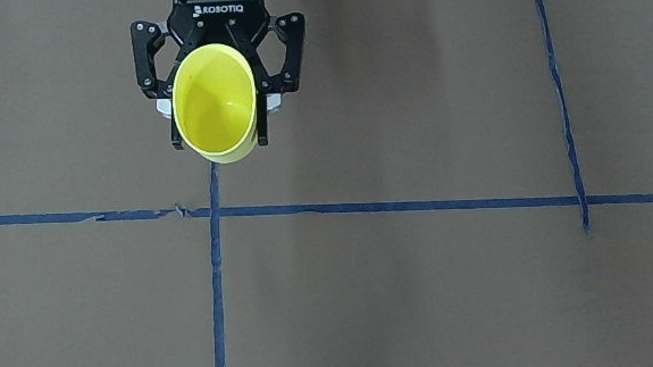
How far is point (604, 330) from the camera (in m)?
0.804
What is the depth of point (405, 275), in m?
0.815
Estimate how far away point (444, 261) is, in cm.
82.3
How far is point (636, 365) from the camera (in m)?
0.785
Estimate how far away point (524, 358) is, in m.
0.784
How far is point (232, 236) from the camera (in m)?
0.822
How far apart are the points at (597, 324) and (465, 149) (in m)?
0.225
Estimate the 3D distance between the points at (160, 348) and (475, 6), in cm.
54.4
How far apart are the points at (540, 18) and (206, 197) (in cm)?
46.3
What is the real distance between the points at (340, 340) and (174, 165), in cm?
25.3
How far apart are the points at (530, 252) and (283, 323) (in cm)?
27.5
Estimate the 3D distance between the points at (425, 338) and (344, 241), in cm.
12.5
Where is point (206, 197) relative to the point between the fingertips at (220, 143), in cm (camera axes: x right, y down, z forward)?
-3.0, 6.5, 22.9
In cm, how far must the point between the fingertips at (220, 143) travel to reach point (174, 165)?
25.0
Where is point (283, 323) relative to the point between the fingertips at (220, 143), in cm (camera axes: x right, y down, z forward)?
5.2, 18.6, 17.5
